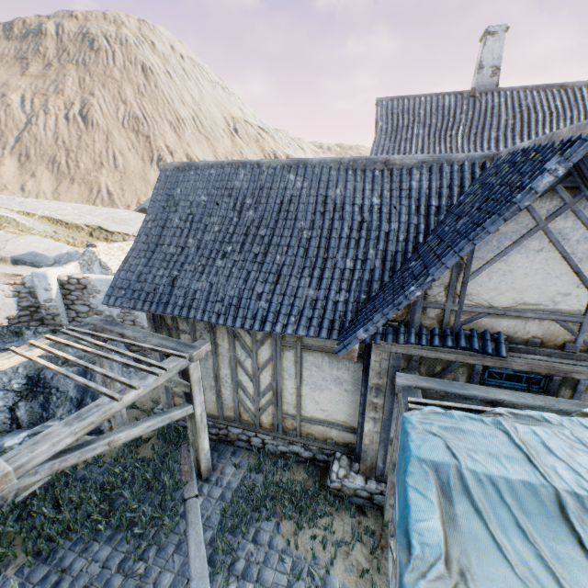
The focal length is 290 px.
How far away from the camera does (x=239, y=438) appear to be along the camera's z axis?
698 cm

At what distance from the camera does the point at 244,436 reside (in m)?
6.95

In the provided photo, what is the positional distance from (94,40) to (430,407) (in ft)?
311

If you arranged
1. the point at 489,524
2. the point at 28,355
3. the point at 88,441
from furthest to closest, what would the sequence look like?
the point at 28,355
the point at 88,441
the point at 489,524

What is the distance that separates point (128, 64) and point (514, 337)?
8810cm

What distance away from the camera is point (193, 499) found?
580cm

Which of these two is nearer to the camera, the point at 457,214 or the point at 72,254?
the point at 457,214

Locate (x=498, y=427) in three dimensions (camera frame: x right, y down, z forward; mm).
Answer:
(2409, 1575, 3465)

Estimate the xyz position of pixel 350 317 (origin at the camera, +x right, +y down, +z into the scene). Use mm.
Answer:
(999, 414, 5199)

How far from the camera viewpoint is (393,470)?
194 inches

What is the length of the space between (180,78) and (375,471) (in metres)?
90.8

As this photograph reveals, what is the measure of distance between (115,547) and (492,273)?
25.0ft

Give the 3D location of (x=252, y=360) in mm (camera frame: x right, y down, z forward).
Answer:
(-903, 1439, 6352)

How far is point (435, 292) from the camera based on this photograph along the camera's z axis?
4.63m

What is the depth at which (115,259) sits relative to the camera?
1633cm

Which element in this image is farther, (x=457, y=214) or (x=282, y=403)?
(x=282, y=403)

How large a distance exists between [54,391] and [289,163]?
8.21 meters

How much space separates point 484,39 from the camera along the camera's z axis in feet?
41.7

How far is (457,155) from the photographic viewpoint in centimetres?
580

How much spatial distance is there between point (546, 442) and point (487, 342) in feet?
5.04

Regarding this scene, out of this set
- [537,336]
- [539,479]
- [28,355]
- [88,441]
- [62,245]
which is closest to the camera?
[539,479]

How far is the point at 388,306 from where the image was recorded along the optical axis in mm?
4242

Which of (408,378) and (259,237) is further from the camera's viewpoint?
(259,237)
